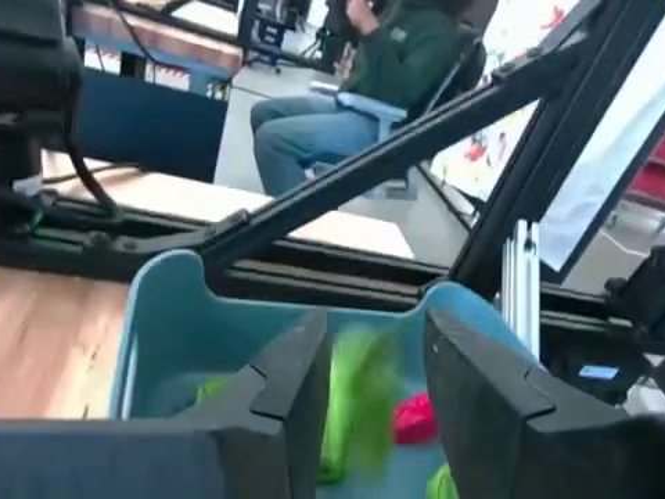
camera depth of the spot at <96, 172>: 42.4 centimeters
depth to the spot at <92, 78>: 114.8 centimeters
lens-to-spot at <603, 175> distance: 218.9 centimeters
